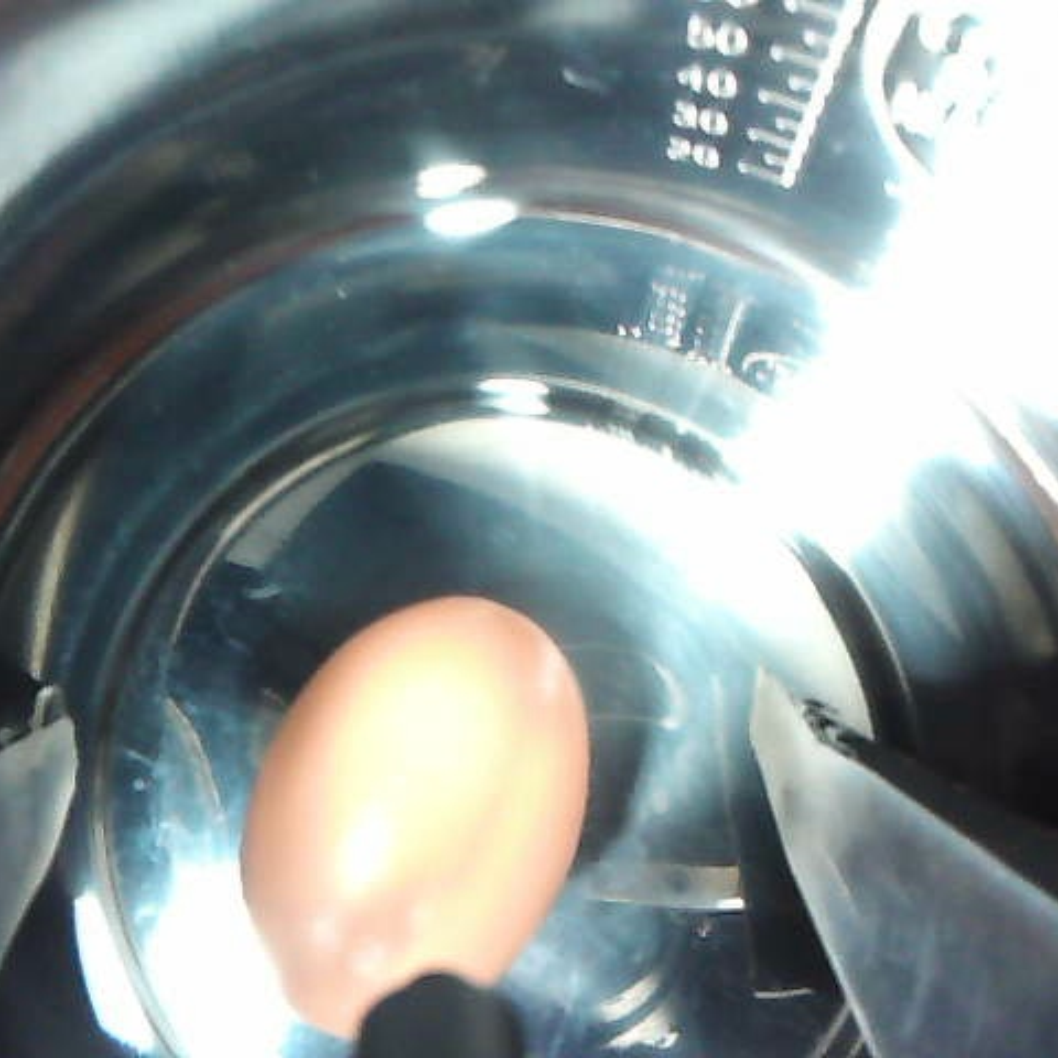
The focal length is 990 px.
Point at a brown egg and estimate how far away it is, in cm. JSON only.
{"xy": [417, 805], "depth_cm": 11.3}
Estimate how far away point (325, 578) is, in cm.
17.0
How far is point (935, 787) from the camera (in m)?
0.085
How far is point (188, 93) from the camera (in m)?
0.102
